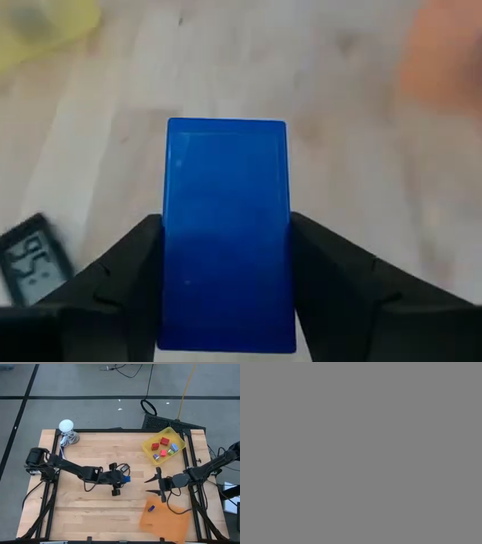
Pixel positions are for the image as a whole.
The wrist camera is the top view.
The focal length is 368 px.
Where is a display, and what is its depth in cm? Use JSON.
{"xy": [33, 262], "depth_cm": 20.1}
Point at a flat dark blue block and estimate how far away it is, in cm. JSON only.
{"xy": [227, 226], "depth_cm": 9.9}
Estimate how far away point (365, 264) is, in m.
0.072
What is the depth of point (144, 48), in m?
0.292
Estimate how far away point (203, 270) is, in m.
0.095
